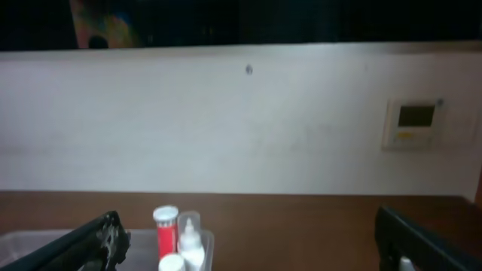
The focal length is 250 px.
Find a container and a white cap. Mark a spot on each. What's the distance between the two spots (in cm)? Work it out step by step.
Container: pixel (20, 243), depth ≈ 36.8 cm
White cap: pixel (164, 214), depth ≈ 34.3 cm
Difference in the image plane ≈ 23.3 cm
Depth difference = 36.8 - 34.3 = 2.5 cm
Total distance = √(difference in the image plane² + depth difference²) = √(23.3² + 2.5²) = 23.4 cm
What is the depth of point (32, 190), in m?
0.716
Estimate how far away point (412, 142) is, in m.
0.616
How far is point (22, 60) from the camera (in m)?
0.623
